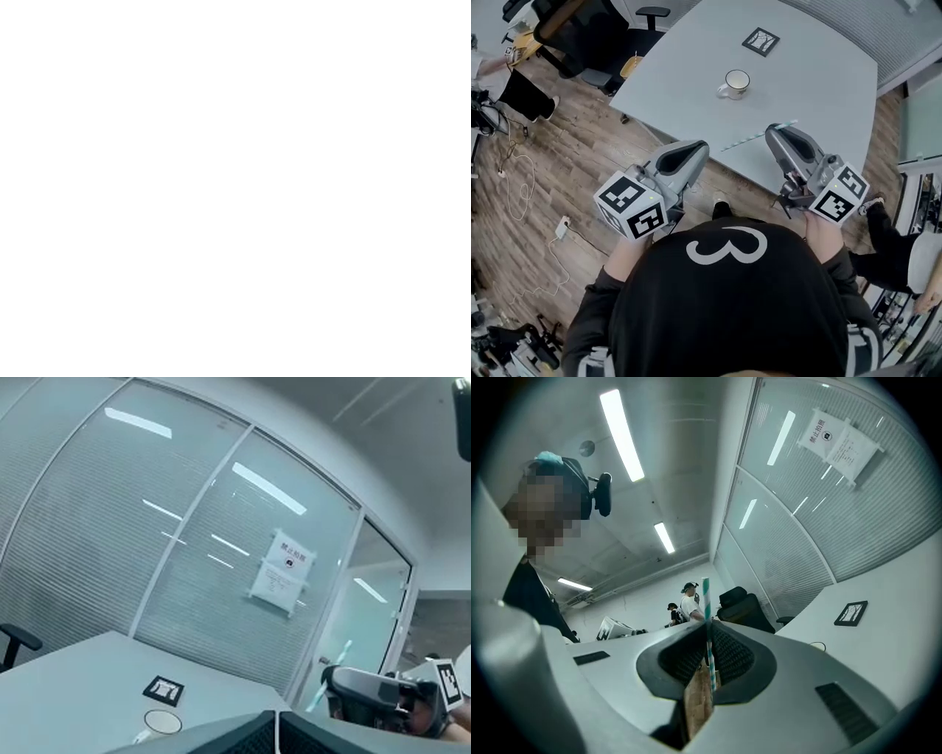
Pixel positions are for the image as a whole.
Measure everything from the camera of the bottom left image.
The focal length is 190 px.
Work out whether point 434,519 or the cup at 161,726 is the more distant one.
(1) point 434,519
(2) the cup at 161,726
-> (1) point 434,519
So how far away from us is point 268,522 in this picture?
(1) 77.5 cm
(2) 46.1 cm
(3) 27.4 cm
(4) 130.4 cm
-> (4) 130.4 cm
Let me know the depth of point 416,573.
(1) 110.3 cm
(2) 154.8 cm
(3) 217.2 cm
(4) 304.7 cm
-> (2) 154.8 cm
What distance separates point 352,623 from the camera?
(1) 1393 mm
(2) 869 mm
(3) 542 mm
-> (1) 1393 mm
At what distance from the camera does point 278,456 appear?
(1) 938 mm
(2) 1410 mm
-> (2) 1410 mm
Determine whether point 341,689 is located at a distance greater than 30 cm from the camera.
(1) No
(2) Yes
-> (1) No
